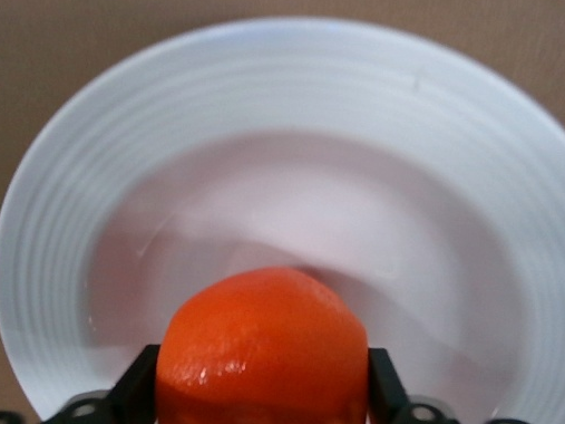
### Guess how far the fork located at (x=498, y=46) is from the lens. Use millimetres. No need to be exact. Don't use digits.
not found

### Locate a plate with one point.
(x=323, y=166)

